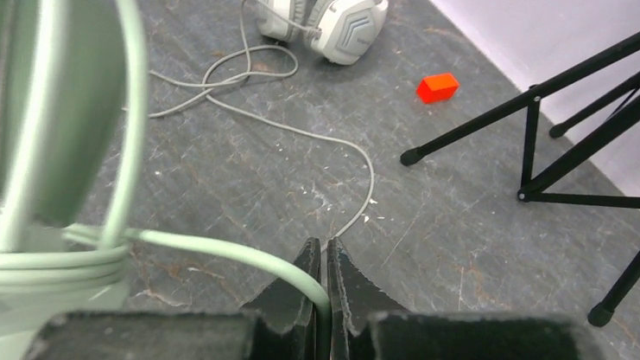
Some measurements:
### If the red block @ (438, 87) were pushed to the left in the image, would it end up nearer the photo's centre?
yes

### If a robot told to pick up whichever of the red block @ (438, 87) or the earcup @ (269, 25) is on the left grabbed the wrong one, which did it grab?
the red block

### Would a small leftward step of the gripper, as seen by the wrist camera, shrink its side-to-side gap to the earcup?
yes

